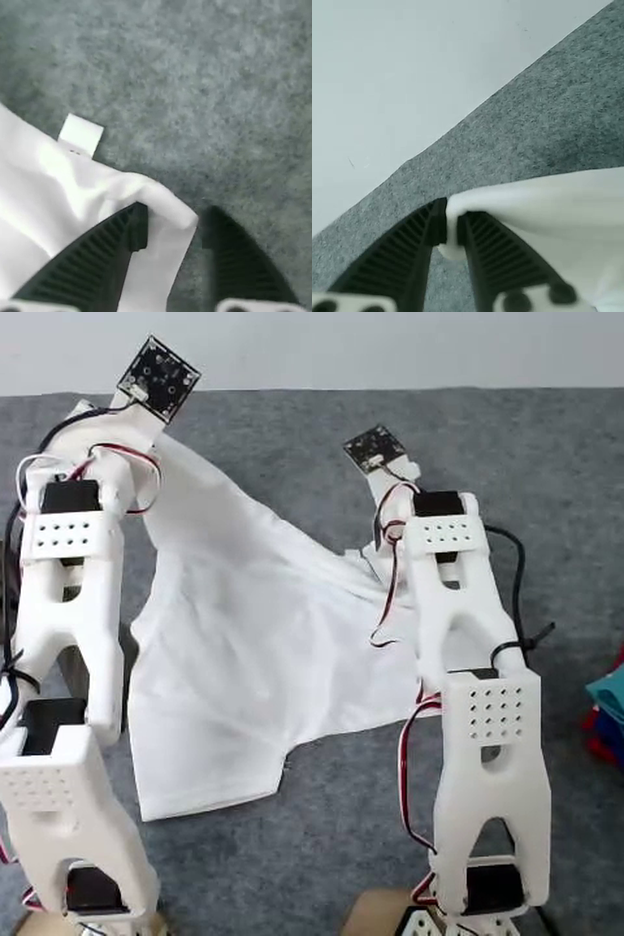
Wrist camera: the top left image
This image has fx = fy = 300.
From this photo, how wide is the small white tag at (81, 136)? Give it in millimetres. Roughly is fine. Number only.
14
